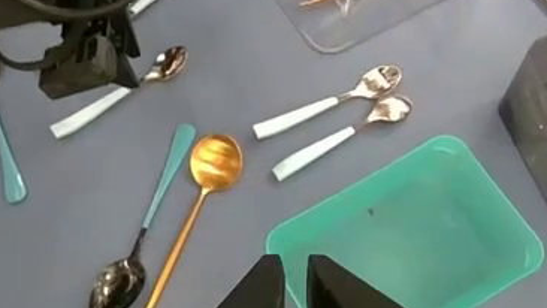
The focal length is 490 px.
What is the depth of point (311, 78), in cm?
49.5
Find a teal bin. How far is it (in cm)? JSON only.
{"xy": [425, 229], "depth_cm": 43.9}
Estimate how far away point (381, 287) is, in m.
0.426
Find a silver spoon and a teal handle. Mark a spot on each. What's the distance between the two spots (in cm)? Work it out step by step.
Silver spoon: pixel (377, 82), depth ≈ 48.2 cm
Teal handle: pixel (186, 132), depth ≈ 47.9 cm
Gap in the image plane ≈ 19.5 cm
Depth gap = 48.2 - 47.9 = 0.3 cm
Straight-line distance = √(gap in the image plane² + depth gap²) = √(19.5² + 0.3²) = 19.5 cm
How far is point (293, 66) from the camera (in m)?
0.501
